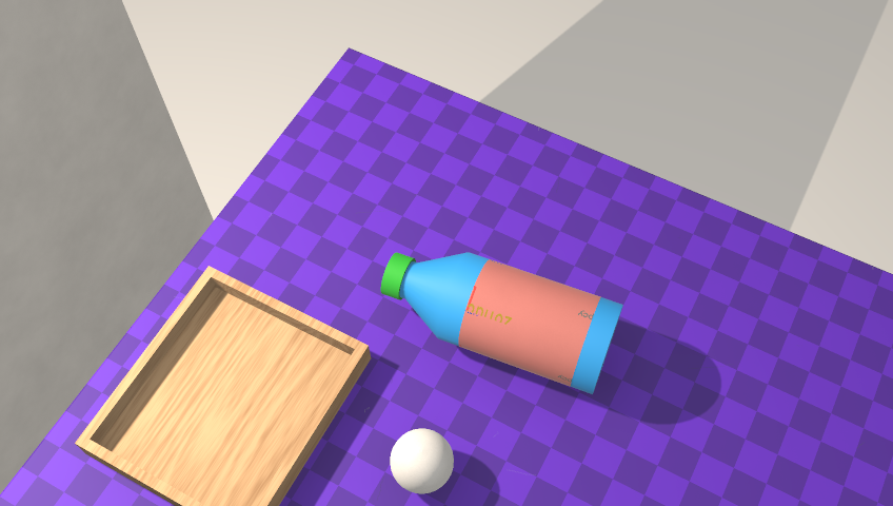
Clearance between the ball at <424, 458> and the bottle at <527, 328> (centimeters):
6.0 centimeters
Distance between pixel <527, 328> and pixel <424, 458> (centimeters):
10.2 centimeters
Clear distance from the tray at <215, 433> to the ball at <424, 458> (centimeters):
5.0 centimeters
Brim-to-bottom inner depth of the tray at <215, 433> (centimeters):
1.5 centimeters
